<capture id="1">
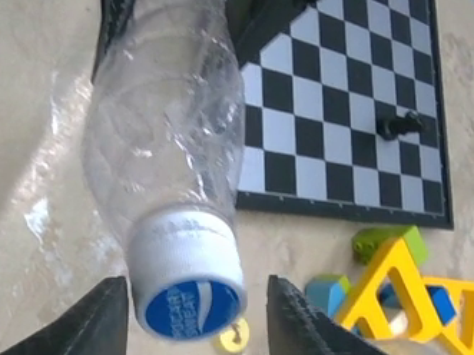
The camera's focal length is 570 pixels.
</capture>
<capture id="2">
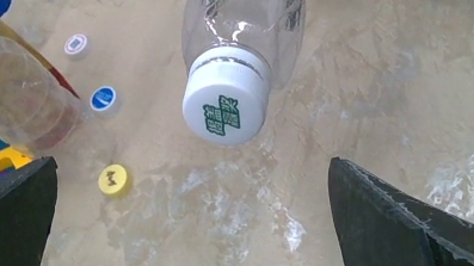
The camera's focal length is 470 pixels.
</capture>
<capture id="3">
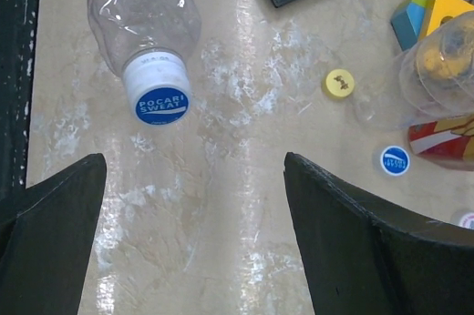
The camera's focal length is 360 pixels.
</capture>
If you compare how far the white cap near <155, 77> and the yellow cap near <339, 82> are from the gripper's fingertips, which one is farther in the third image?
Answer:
yellow cap
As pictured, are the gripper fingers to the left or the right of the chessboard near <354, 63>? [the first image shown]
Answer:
left
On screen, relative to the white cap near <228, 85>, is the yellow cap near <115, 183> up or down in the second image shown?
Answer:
down
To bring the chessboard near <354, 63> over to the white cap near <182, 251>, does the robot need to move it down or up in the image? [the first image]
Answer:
down
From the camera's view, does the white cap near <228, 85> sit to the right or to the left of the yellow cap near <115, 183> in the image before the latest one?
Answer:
right
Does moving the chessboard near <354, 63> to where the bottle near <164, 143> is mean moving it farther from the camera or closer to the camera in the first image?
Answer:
closer
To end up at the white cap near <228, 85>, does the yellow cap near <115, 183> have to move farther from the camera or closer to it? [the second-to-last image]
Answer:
closer
